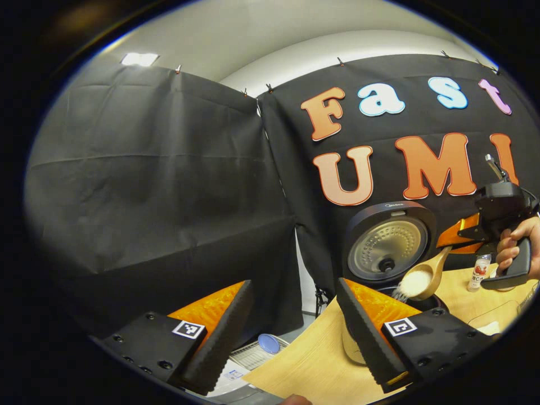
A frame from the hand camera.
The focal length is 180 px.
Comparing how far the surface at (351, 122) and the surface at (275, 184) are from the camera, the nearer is the surface at (351, 122).
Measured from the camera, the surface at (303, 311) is 1287 mm away.
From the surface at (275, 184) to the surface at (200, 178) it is 533 mm.
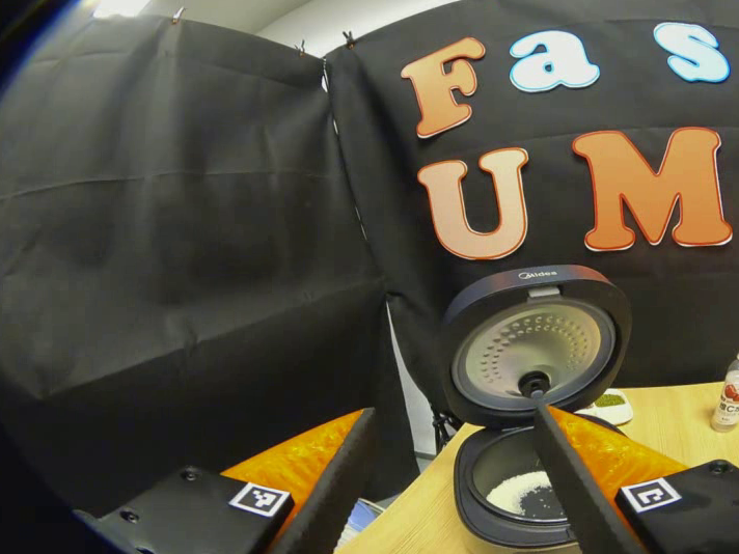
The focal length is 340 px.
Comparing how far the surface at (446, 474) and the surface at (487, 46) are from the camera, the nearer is the surface at (446, 474).
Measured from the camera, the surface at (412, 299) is 1104 mm away.
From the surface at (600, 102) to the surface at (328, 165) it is 848 mm.
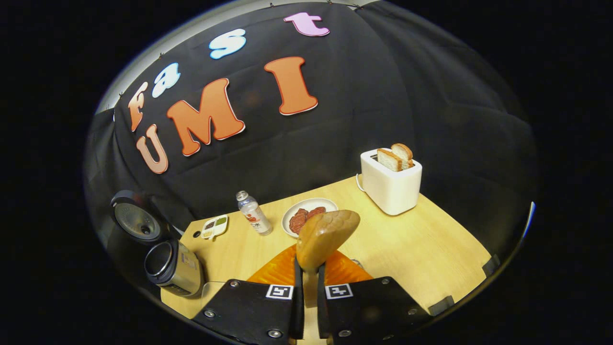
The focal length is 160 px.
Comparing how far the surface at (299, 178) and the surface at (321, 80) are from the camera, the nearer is the surface at (321, 80).
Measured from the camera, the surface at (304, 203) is 587 mm away.
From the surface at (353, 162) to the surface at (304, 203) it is 341 mm.
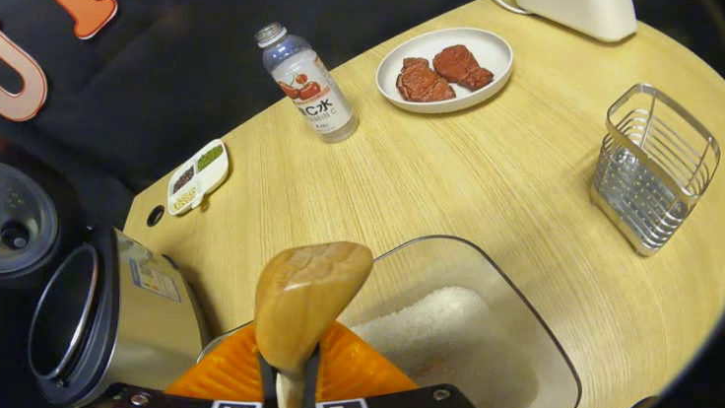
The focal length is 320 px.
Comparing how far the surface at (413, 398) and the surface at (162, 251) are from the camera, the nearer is the surface at (413, 398).
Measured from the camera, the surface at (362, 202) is 352 mm away.
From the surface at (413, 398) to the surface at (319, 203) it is 321 mm.
